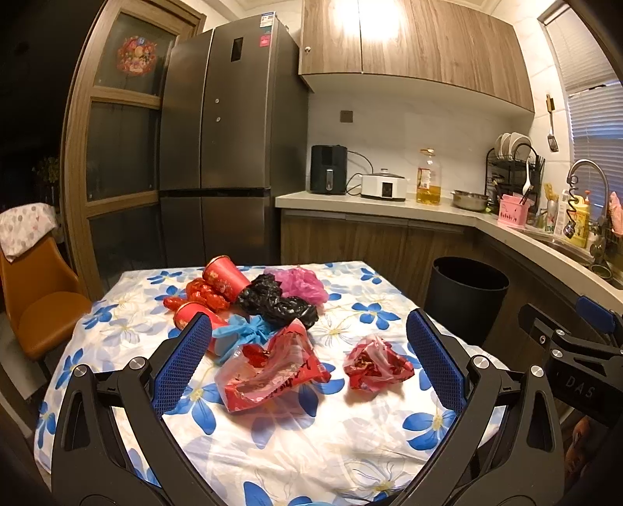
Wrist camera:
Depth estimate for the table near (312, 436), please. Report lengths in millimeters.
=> Approximately 201 millimeters
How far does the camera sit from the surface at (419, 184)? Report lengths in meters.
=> Approximately 1.263 meters
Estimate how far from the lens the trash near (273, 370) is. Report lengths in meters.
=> Approximately 0.223 meters
